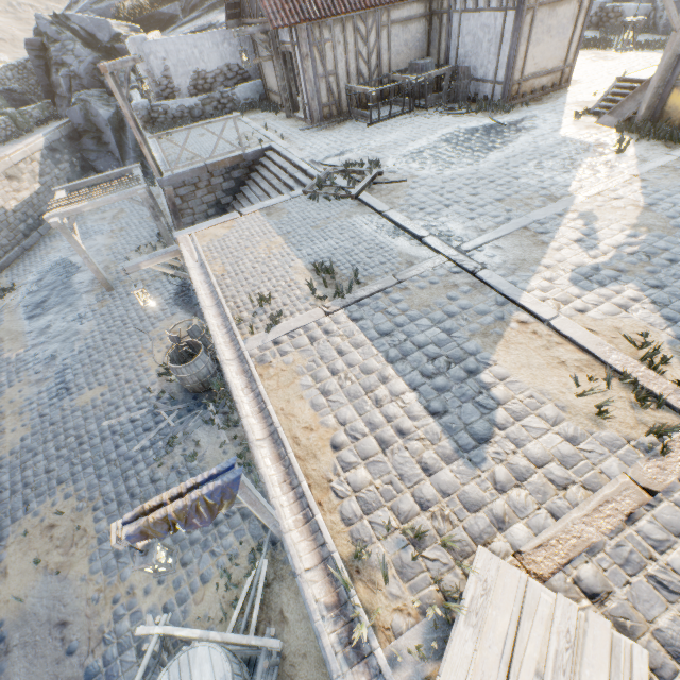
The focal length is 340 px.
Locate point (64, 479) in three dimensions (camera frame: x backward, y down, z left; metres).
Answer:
(-7.82, 3.21, 6.34)

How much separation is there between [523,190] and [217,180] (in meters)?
9.95

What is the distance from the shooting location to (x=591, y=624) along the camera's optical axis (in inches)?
102

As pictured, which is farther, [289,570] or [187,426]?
[187,426]

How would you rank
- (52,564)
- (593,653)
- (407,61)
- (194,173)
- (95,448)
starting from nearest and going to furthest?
(593,653) → (52,564) → (95,448) → (194,173) → (407,61)

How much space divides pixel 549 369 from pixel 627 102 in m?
9.99

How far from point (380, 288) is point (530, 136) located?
303 inches

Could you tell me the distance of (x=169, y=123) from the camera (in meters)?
16.0

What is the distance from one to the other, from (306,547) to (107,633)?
5257 mm

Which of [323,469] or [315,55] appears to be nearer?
[323,469]

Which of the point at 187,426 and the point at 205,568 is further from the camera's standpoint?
the point at 187,426

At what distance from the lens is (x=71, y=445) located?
843 cm

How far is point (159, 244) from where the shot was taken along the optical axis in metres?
15.2

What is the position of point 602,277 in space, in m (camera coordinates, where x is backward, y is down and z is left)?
(-5.30, -0.97, -4.10)

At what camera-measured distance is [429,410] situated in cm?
412

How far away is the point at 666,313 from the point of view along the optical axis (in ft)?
15.3

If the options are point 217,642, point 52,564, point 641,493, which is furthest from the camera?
point 52,564

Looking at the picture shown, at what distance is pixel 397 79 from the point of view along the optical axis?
1234 cm

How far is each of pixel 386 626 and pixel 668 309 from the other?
534cm

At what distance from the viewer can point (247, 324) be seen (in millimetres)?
5699

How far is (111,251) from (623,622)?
62.2ft

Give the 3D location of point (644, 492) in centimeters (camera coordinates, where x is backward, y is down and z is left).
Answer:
(-322, 144, -288)

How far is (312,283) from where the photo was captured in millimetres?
6008
